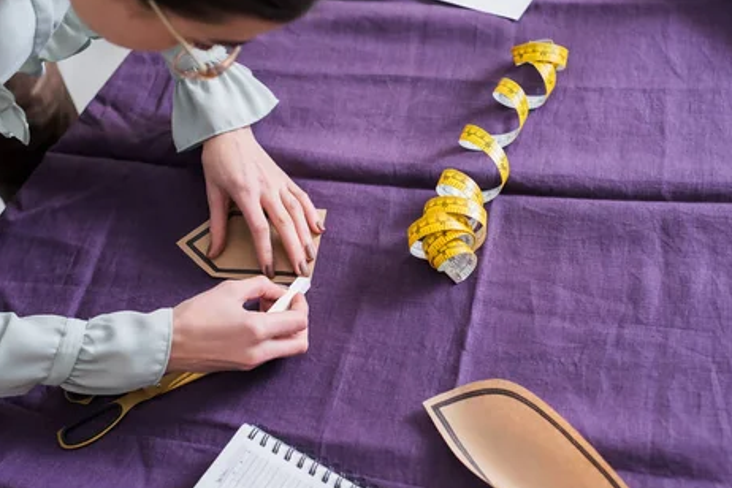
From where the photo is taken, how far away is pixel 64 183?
1043 millimetres

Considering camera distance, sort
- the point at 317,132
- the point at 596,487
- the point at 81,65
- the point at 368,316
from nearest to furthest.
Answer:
the point at 596,487, the point at 368,316, the point at 317,132, the point at 81,65

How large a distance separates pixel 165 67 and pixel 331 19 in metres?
0.24

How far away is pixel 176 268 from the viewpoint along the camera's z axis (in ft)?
3.07

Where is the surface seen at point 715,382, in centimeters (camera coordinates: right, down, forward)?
(32, 13, 78)

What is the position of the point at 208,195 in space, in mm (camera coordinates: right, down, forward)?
(-184, -56, 970)

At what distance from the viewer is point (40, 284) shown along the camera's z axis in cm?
94

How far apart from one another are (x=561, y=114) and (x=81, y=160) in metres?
0.61

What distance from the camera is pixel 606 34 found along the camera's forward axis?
1099mm

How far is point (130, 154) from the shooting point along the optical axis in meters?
1.07

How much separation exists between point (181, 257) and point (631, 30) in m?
0.64

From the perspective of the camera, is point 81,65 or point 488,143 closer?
point 488,143

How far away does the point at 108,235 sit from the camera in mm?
979

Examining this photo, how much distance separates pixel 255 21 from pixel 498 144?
17.7 inches

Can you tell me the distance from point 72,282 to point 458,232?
44 cm

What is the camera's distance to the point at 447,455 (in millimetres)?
769

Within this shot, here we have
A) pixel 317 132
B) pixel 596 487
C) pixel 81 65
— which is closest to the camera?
pixel 596 487

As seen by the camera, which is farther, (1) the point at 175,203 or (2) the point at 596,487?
(1) the point at 175,203

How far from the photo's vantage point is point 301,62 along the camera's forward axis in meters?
1.14

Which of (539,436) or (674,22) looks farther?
(674,22)

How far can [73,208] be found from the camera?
1.01 meters

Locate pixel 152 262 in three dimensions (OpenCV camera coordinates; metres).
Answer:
(-0.24, 0.02, 0.95)

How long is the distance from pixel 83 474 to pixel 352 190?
424 millimetres
